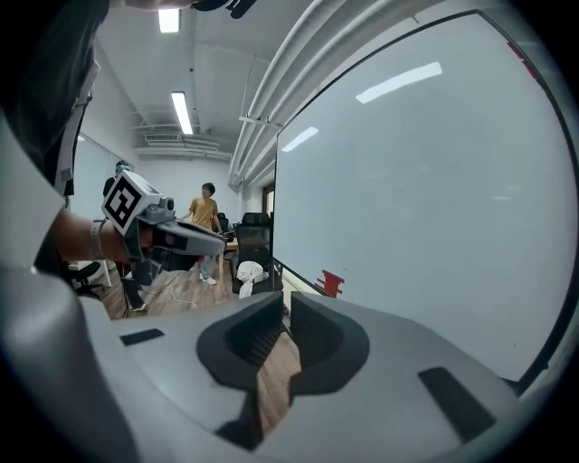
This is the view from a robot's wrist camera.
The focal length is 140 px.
Operator: What is the distance between the camera and the person @ (206, 217)? In m, please. Answer in JSON.
Robot: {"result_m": 2.00}
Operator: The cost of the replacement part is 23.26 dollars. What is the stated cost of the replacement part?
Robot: The replacement part costs 23.26 dollars.
Operator: how about the point at (199, 216), is it farther than 1 metre from the camera
Answer in JSON.
Robot: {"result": true}
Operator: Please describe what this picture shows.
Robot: A wide-angle view from a gripper shows an indoor room with a large whiteboard on the right, people in the background, and an arm beside a device bearing a black-and-white marker.
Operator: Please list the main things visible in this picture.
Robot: Gripper, whiteboard, people, office chair, marker cube, ceiling lights, pipes.
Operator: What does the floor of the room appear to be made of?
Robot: Wood or wood-look planks.
Operator: The point at (267, 155): less than 0.8 metres from camera? Answer in JSON.
Robot: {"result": false}
